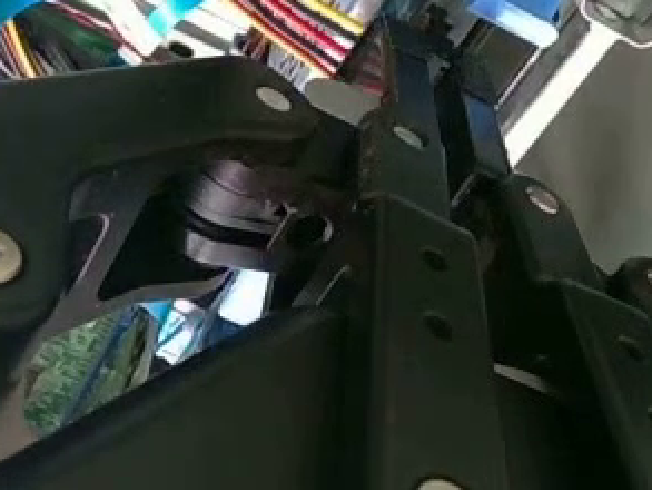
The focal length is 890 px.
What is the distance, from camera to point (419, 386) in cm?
7.6

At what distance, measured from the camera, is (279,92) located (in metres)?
0.11

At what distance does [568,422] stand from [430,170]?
1.50 inches

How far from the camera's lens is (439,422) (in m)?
0.07

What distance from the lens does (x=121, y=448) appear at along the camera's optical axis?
2.63 inches

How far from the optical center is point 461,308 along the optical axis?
0.288 ft

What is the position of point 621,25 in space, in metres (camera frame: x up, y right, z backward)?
(0.039, 0.053, -0.153)

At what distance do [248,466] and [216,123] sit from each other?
44 mm

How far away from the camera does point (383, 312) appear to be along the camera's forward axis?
82mm

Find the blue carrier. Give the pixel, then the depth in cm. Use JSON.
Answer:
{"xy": [508, 1], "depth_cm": 14.3}

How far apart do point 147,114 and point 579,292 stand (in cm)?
5.3

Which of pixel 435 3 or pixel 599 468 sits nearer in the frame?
pixel 599 468

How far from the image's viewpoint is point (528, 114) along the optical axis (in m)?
0.17

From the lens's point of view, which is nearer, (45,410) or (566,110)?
(566,110)

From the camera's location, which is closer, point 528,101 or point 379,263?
point 379,263

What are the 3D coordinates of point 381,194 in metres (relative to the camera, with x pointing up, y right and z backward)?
(0.006, 0.006, -0.102)

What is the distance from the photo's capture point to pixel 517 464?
0.274ft

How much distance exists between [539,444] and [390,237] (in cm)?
2.5
